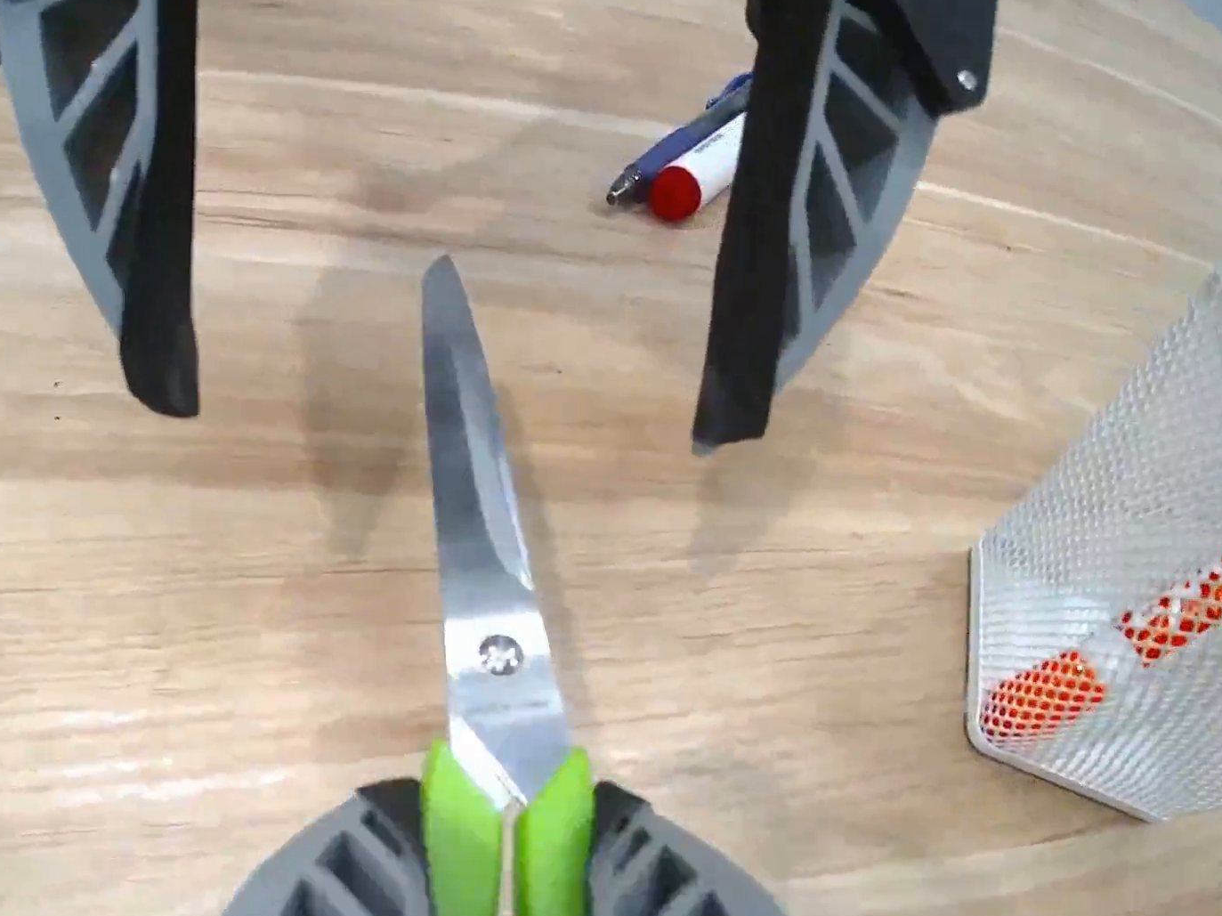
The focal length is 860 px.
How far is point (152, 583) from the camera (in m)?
0.18
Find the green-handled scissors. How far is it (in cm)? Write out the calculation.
Pixel: (505, 756)
Opposite edges: (428, 760), (587, 760)
Size in pixels = 587 - 428 = 159 px
Actual size ≈ 2.2 cm
Depth = focal length × actual size / size in pixels = 860 × 2.2 / 159 = 11.9 cm
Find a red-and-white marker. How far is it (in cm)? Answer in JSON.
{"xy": [702, 174], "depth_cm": 27.8}
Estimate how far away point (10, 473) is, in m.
0.19
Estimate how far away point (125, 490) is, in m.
0.19
